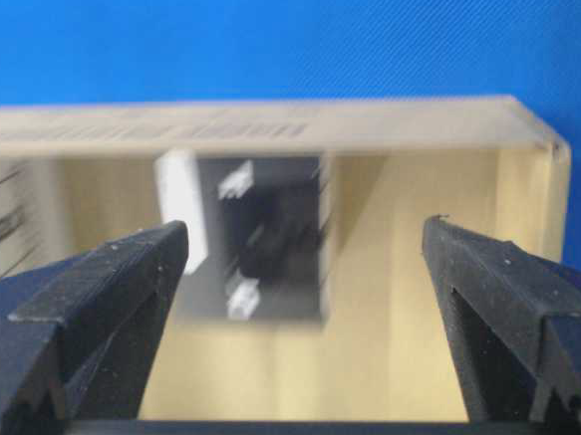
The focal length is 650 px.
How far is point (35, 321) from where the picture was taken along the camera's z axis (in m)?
0.088

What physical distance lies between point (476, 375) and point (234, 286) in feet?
0.293

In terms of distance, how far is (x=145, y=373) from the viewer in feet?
0.457

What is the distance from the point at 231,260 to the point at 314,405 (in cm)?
11.0

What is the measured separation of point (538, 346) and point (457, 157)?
0.144 m

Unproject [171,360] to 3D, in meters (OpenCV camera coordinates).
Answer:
(-0.051, 0.061, 0.277)

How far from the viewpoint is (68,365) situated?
0.294 feet

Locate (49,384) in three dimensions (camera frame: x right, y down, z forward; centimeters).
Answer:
(-3.1, 2.1, 8.2)

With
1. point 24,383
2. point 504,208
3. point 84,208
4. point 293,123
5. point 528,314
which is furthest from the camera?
point 84,208

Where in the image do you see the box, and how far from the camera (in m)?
[259,235], 0.191 m

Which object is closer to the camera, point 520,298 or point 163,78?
point 520,298

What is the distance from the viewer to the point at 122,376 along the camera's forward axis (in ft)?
0.416

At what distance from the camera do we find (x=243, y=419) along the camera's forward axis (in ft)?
0.932

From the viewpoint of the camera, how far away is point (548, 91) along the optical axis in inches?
8.51

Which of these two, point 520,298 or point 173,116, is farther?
point 173,116

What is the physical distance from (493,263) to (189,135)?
0.310 ft

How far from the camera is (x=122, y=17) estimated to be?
0.224 metres

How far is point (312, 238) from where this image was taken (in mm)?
190
